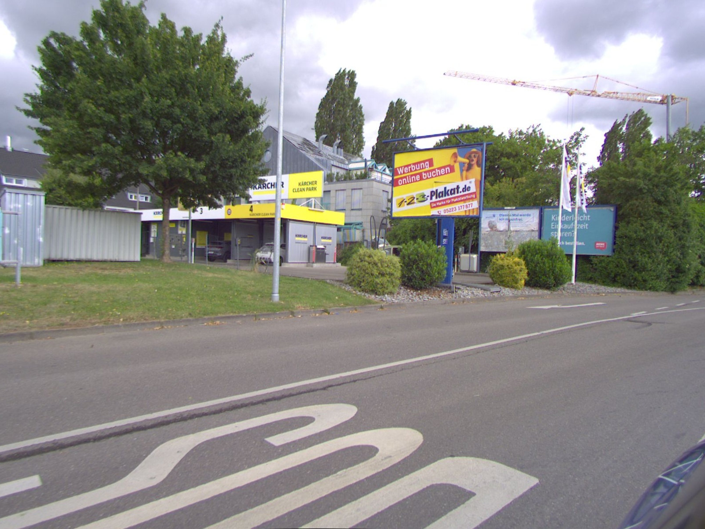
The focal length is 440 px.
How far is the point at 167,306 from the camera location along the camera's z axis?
28.3 feet

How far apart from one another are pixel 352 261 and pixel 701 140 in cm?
3290

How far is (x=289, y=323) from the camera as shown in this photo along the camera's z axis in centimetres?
889

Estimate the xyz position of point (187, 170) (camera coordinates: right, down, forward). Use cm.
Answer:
(-467, -255, 1201)

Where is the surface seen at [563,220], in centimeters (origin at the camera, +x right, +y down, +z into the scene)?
(1041, -209, 2245)

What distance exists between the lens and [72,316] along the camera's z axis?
716 centimetres

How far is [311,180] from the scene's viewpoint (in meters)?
27.5

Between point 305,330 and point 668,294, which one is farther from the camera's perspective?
point 668,294

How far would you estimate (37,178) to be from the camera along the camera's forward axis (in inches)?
745

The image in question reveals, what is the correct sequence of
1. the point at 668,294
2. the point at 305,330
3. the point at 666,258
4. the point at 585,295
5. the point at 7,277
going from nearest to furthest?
the point at 305,330 < the point at 7,277 < the point at 585,295 < the point at 668,294 < the point at 666,258

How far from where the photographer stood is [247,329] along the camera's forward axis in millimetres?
8170

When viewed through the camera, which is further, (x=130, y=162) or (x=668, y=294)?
(x=668, y=294)

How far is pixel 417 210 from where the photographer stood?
17.8 m

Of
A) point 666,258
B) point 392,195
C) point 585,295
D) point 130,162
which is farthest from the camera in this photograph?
point 666,258

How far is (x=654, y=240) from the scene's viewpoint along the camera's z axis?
2427cm

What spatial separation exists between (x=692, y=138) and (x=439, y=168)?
26870 mm

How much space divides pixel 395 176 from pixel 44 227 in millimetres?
12551

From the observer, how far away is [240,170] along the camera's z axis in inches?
528

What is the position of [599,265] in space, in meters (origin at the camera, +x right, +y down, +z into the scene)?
(13.74, 0.03, 25.54)

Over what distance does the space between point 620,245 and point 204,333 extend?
975 inches

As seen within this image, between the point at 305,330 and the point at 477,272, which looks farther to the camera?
the point at 477,272

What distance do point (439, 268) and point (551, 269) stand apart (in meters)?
7.98

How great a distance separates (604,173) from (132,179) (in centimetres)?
2539
